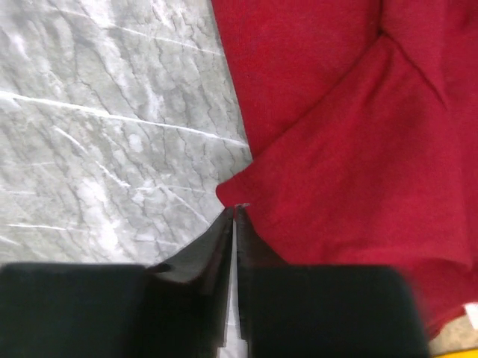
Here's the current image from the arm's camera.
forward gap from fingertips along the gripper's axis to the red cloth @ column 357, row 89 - 2.9 cm
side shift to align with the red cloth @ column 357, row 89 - right 5.3 cm
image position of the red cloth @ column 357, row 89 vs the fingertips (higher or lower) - higher
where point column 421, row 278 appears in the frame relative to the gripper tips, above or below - below
